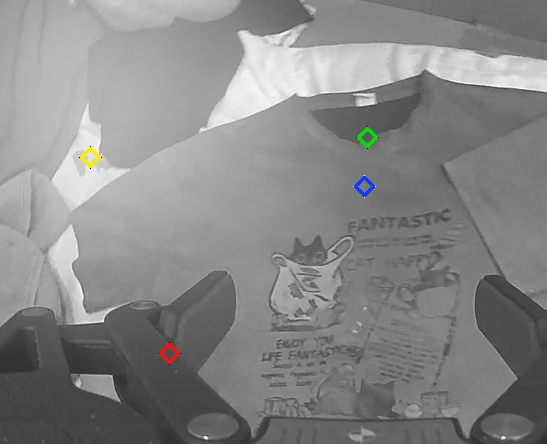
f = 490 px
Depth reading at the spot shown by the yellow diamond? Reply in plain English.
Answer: It's 79.0 centimeters away.
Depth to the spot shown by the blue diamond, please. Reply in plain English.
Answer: 58.6 centimeters.
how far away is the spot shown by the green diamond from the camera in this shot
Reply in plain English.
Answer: Roughly 62.4 centimeters from the viewpoint.
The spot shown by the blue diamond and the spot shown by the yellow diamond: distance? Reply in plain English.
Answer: About 47.2 centimeters, straight-line.
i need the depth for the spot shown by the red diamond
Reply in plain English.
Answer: Around 7.8 centimeters.
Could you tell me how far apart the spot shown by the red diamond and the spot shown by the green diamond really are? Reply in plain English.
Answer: About 57.9 centimeters, straight-line.
